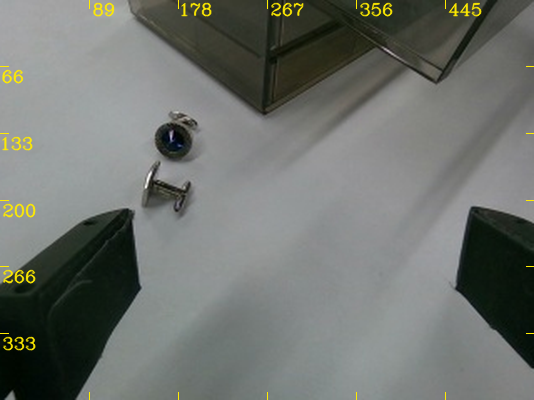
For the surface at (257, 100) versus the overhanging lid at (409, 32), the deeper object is the surface at (257, 100).
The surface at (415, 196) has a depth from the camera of 0.181 meters.
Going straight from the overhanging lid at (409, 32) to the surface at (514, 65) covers 0.180 meters.
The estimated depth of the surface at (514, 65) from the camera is 0.248 meters.
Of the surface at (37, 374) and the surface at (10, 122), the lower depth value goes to the surface at (37, 374).
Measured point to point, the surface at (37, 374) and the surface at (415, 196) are 0.168 meters apart.
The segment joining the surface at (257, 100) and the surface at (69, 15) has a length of 0.153 meters.
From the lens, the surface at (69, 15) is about 0.241 meters away.
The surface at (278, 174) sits 0.182 meters from the camera.
